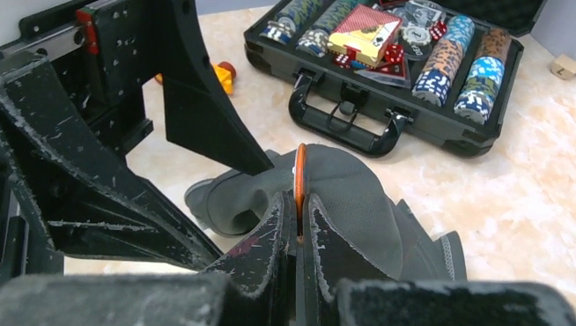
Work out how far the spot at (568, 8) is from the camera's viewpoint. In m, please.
It's about 0.537 m away.
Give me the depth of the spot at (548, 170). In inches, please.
Close to 17.4 in.
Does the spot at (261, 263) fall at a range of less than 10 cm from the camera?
Yes.
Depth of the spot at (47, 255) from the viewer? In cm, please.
Around 37.5 cm.
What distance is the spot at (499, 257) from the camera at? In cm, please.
About 37.6 cm.
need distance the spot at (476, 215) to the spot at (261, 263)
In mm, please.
Estimated: 385 mm.
